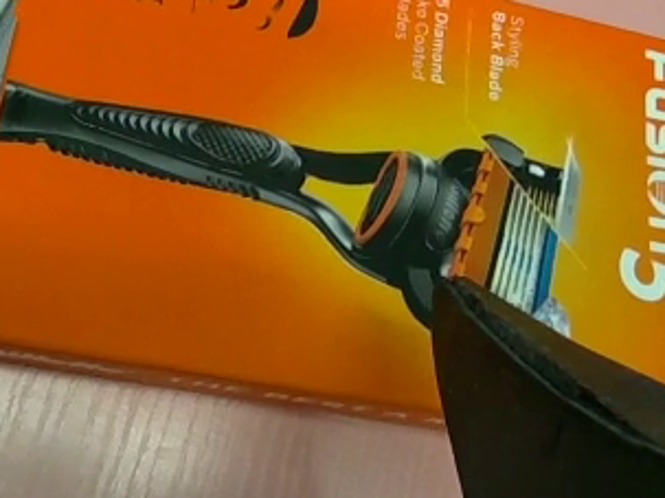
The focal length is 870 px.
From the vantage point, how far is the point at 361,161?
0.581 ft

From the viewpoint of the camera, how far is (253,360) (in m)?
0.161

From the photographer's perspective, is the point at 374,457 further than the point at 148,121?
Yes

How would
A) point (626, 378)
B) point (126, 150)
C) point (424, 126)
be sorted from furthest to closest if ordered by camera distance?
point (424, 126) → point (126, 150) → point (626, 378)

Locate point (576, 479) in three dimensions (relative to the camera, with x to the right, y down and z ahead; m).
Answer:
(0.025, 0.024, 0.094)

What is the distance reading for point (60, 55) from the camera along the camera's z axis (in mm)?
160

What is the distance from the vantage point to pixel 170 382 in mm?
169

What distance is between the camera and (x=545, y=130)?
0.637 ft

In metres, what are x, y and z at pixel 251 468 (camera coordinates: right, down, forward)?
(-0.017, 0.045, 0.180)

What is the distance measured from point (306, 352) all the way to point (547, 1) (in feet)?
0.444

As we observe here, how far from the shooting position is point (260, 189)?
0.552 ft

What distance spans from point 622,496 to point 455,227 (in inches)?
3.95

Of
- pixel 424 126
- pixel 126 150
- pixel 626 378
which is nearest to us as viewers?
pixel 626 378

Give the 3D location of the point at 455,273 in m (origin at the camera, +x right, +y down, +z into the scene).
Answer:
(0.024, 0.005, 0.178)

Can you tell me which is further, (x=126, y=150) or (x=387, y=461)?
(x=387, y=461)

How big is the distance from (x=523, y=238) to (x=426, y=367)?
0.036 m

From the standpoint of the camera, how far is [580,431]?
9.2 cm

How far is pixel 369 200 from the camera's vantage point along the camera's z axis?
0.175 metres

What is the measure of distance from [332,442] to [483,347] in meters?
0.071

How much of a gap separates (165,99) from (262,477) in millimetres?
79

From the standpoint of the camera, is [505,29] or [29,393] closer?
[29,393]

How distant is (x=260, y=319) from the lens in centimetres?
16.3

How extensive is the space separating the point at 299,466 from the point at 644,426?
0.107 meters
